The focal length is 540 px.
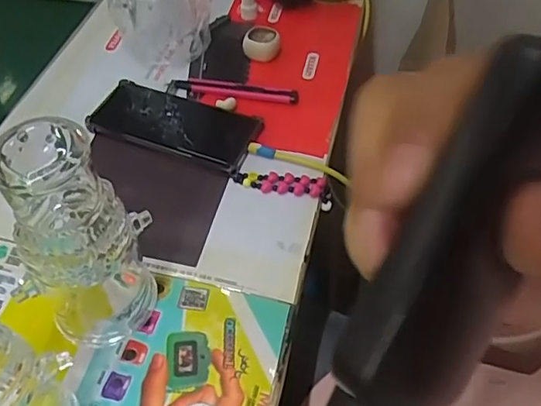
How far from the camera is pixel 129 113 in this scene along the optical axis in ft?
1.81

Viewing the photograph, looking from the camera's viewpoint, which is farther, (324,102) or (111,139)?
(324,102)

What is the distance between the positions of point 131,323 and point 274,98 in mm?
283

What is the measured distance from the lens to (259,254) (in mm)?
454

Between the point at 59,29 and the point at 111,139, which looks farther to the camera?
the point at 59,29

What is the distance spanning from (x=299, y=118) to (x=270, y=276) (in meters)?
0.20

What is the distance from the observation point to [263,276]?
17.33 inches

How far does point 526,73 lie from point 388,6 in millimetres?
792

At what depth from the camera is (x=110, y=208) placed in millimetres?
332

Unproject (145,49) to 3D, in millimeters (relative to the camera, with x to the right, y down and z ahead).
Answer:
(-142, -174, 606)

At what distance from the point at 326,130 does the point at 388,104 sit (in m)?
0.44

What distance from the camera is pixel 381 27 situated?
0.91 m

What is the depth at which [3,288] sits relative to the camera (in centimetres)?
42.8

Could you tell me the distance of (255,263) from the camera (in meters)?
0.45

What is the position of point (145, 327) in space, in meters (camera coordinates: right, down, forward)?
(-0.095, 0.094, 0.408)

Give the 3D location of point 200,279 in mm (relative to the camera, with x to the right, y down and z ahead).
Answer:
(-57, 61, 435)

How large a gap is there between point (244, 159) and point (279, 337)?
18.2 centimetres

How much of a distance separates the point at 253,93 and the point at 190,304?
9.82 inches

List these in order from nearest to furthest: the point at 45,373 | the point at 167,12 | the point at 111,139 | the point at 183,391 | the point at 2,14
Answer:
1. the point at 45,373
2. the point at 183,391
3. the point at 111,139
4. the point at 167,12
5. the point at 2,14

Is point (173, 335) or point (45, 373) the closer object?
point (45, 373)

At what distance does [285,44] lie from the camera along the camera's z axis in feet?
2.09

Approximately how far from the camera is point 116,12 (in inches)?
22.87

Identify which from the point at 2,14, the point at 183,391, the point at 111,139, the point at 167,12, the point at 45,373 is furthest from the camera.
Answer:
the point at 2,14
